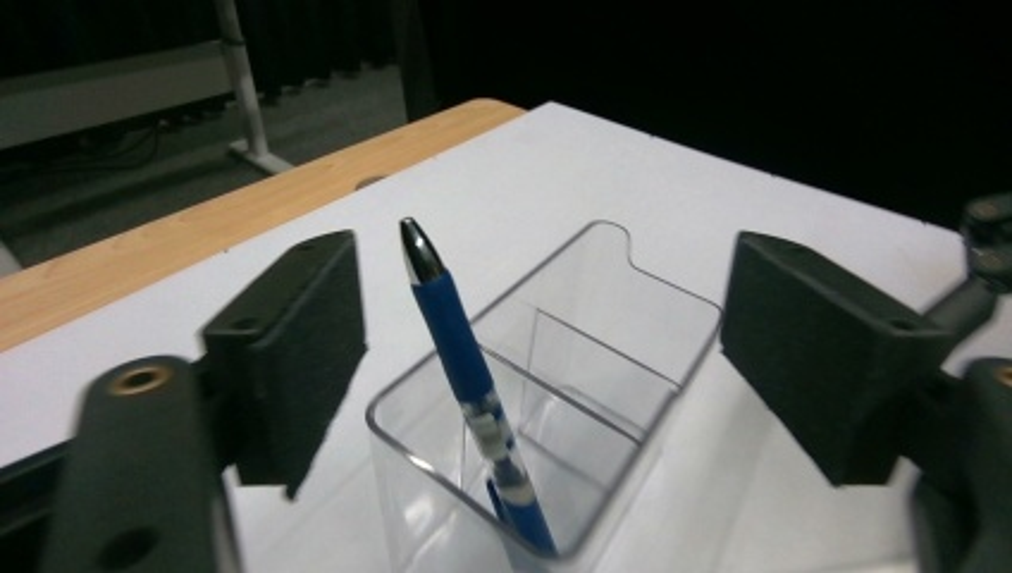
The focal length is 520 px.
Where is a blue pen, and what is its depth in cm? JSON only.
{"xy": [514, 500], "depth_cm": 16.2}
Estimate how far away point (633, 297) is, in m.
0.216
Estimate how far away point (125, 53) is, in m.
1.573
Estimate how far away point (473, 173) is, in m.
0.448
